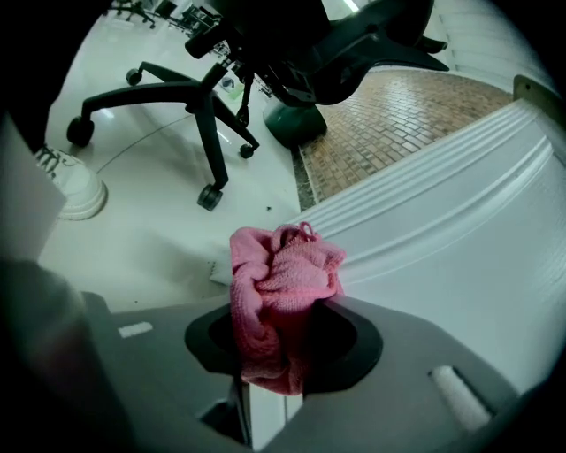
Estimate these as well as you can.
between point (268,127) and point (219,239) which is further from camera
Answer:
Point (268,127) lies farther out.
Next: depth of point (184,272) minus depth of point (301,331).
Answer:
Depth difference is 0.152 metres.
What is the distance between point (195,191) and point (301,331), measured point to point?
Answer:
0.399 metres or so.
